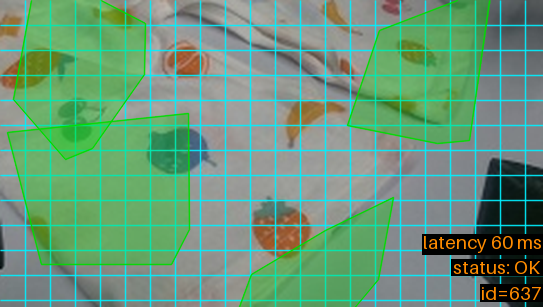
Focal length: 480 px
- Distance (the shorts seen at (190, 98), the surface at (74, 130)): 0.060 m.
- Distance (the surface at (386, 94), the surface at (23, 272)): 0.204 m.
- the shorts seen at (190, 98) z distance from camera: 0.243 m.
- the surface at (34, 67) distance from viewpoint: 0.242 m.
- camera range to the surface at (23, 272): 0.163 m.
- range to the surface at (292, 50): 0.290 m.
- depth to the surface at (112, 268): 0.169 m.
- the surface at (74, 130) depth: 0.216 m.
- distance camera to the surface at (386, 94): 0.278 m.
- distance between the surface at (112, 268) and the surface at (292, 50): 0.173 m.
